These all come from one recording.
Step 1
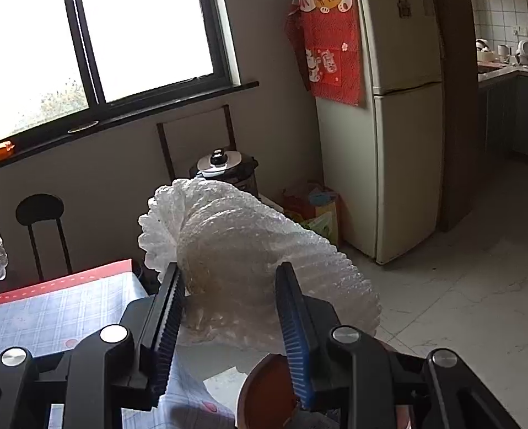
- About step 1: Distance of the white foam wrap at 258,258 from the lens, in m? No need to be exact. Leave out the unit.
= 0.1
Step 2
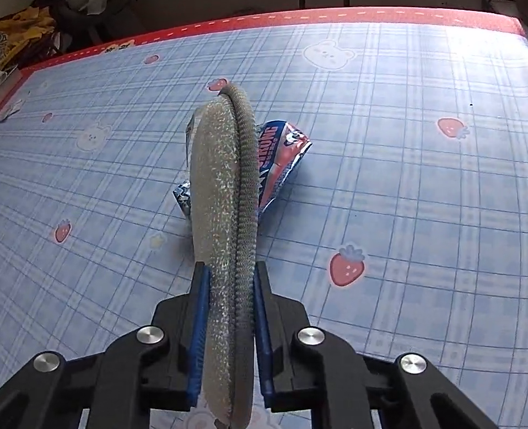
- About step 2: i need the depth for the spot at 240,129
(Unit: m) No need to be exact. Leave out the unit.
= 0.1
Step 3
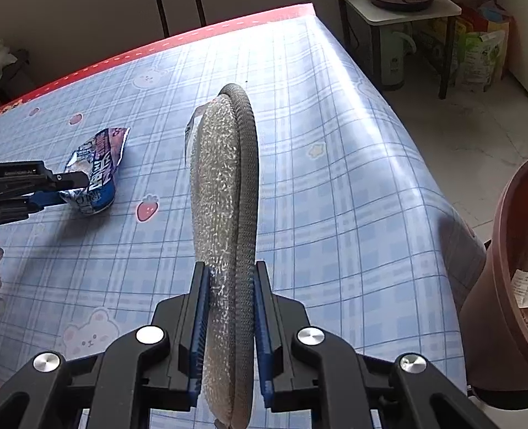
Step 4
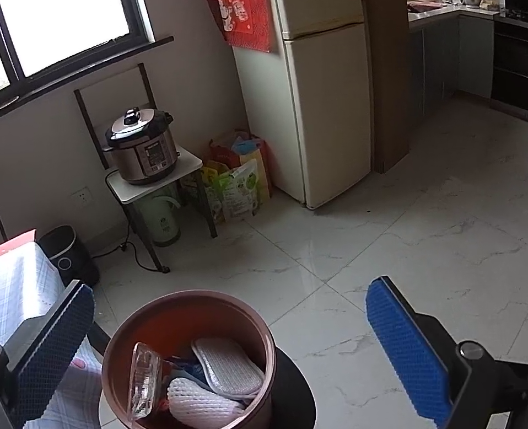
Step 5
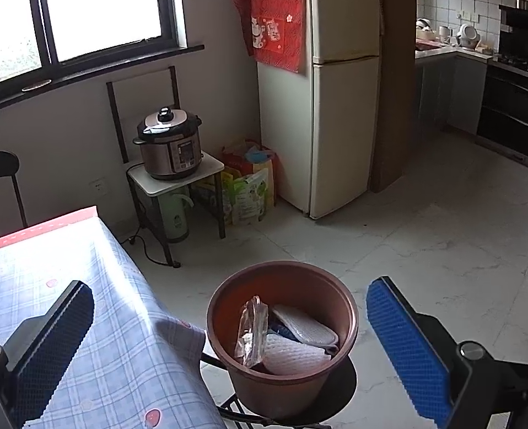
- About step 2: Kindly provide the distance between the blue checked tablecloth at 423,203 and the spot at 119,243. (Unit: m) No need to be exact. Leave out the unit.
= 0.3
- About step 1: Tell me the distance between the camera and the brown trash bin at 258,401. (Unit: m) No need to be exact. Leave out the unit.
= 0.5
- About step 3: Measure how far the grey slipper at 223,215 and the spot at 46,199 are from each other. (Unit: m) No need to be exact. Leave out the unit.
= 0.3
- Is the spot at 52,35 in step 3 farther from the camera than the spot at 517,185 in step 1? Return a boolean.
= False
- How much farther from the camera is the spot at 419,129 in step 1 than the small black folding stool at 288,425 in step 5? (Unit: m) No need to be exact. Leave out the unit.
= 0.8
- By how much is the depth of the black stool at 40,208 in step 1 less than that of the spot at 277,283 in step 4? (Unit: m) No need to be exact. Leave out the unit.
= 0.3
